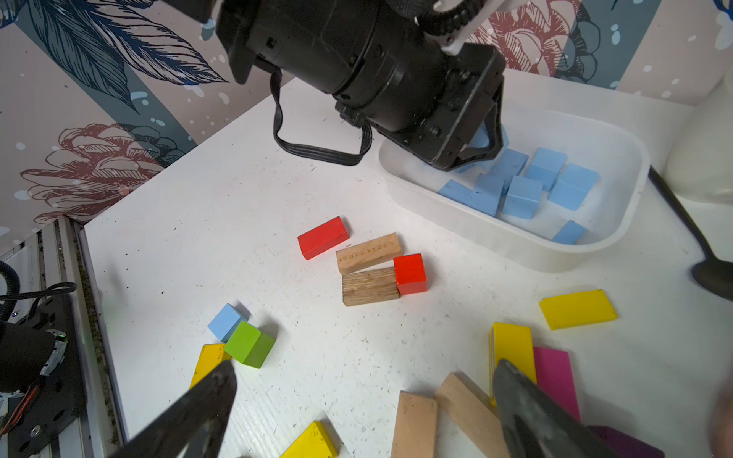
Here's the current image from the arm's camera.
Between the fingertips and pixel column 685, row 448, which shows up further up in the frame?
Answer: the fingertips
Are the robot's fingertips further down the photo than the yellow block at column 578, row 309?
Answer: yes
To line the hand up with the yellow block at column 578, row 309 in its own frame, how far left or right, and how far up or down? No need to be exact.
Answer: right: 7 in, then down: 3 in
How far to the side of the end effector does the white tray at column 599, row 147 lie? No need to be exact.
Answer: right: 10 in
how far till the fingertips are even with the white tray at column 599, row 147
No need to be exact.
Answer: 9 in
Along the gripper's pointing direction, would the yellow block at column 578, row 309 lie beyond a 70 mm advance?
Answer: yes
